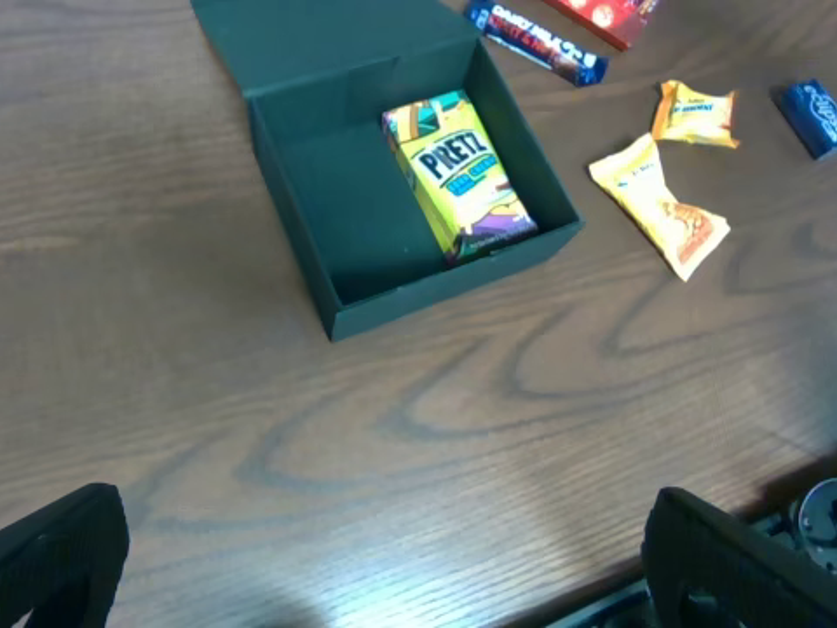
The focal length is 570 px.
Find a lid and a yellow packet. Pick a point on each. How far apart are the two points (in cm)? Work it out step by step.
Lid: pixel (285, 40), depth: about 45.3 cm
Yellow packet: pixel (684, 229), depth: about 49.7 cm
Gap across the image: about 37.4 cm
Depth gap = 49.7 - 45.3 = 4.4 cm
Total distance = sqrt(gap across the image^2 + depth gap^2) = sqrt(37.4^2 + 4.4^2) = 37.7 cm
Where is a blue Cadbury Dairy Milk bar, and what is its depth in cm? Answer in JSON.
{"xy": [510, 28], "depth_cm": 53.5}
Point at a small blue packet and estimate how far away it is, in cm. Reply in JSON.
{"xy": [816, 119], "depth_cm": 54.8}
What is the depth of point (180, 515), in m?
0.401
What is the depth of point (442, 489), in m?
0.428
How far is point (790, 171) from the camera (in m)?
0.555
